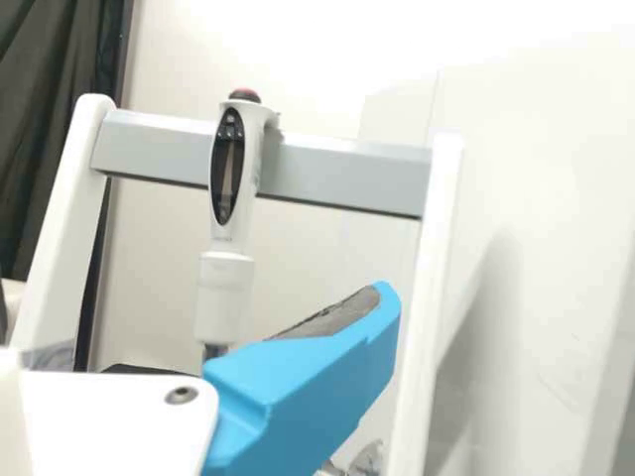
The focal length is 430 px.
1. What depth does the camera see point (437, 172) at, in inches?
around 11.5 inches
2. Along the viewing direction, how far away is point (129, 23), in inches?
around 46.8 inches
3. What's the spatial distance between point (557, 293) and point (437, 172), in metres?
around 0.110 metres
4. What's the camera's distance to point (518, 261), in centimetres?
around 31.1 centimetres
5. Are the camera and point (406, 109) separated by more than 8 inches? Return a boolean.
true
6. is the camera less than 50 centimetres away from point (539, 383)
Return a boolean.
true
